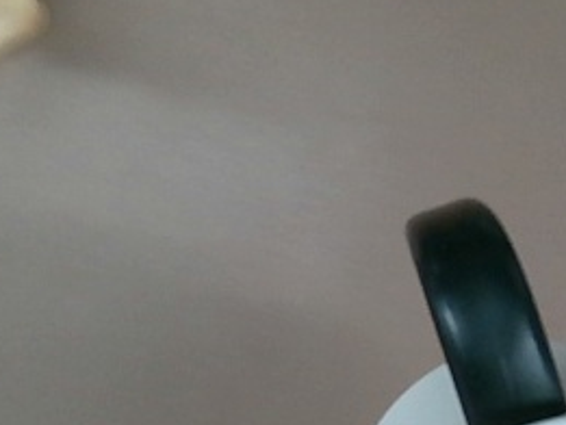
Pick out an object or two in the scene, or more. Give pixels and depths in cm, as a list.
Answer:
- handle (480, 317): 12.8 cm

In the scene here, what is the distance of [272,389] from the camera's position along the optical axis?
441mm

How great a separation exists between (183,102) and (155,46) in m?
0.034

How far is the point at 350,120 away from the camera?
0.443 m

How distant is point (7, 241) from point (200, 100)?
0.134 metres

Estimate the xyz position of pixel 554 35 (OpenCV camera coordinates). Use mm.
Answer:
(135, -88, 420)

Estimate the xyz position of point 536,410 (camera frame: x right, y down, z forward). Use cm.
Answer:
(4.0, 3.1, 12.6)

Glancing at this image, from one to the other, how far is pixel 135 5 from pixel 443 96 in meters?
0.173

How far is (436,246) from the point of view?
132mm

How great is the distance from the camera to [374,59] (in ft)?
1.453

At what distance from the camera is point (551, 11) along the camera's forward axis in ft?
1.382

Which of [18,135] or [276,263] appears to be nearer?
[276,263]

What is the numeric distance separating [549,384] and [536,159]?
307 millimetres

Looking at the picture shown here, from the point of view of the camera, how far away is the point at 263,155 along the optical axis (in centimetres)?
45.4

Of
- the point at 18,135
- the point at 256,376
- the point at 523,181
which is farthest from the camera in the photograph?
the point at 18,135

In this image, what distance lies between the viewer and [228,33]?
1.525 ft

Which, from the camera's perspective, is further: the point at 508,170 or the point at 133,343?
the point at 133,343

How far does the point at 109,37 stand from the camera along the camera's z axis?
48.3 cm
